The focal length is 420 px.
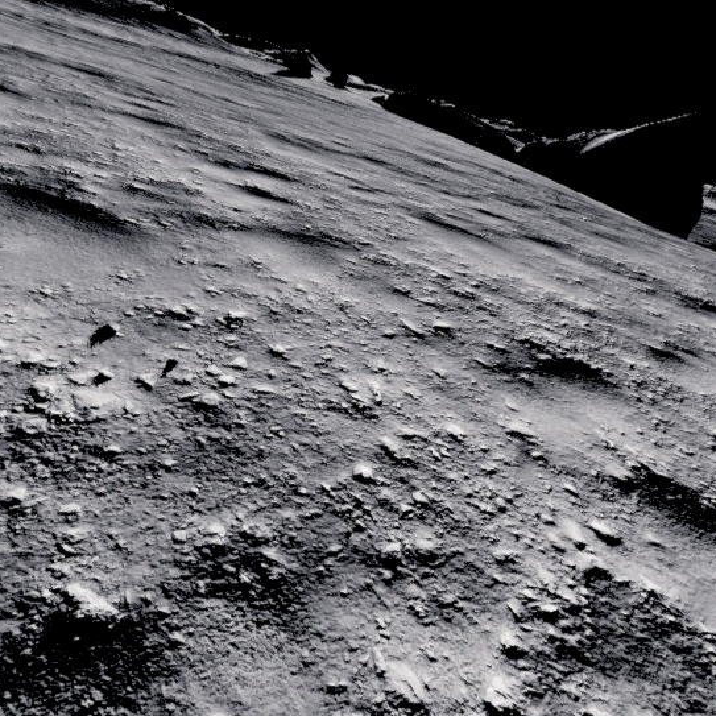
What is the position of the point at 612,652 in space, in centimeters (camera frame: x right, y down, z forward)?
(73, 84, 124)

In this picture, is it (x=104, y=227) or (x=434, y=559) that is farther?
(x=104, y=227)

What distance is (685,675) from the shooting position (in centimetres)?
124

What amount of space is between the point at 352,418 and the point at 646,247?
8964mm

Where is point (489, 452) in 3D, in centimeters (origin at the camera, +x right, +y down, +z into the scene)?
(56, 41, 183)

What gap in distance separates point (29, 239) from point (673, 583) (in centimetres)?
331

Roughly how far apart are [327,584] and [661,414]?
2.39 m

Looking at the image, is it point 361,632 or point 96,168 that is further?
point 96,168

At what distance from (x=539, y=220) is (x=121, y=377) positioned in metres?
7.66

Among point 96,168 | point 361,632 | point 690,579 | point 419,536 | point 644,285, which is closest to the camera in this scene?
point 361,632

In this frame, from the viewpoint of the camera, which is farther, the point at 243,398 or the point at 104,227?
the point at 104,227

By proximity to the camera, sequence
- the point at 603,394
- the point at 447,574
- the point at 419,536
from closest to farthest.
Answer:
the point at 447,574, the point at 419,536, the point at 603,394

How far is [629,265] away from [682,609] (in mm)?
6052

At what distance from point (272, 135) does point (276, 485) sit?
796cm

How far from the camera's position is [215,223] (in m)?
3.20

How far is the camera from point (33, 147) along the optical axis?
3.53 metres

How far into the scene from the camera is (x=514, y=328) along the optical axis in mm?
3076

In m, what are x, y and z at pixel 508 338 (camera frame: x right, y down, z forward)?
(1.03, -0.14, 2.90)

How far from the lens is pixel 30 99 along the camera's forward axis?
4.92 m

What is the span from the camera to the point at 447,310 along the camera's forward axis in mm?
3020

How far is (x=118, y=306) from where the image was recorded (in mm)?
1966

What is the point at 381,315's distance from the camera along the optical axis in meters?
2.65

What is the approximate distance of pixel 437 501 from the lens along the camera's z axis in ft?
5.00
